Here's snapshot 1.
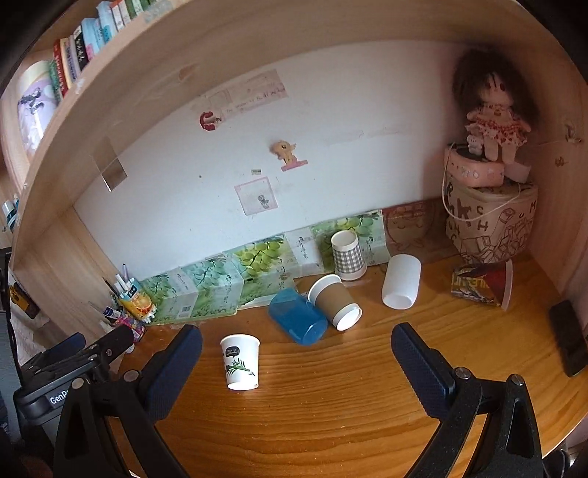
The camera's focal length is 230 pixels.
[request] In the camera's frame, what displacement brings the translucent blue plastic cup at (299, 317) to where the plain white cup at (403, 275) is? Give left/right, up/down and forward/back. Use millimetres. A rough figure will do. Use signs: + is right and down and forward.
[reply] 180, -72, -12
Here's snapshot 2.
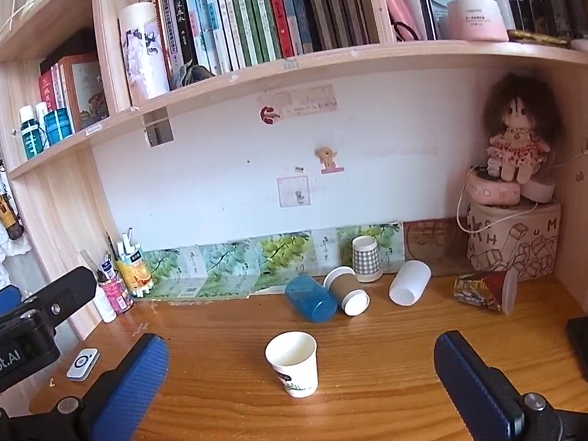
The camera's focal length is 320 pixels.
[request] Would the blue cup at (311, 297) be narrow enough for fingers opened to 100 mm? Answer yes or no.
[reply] Yes.
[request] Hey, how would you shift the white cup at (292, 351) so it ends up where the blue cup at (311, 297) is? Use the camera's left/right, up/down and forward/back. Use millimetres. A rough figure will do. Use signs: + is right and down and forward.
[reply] 29, -57, 144
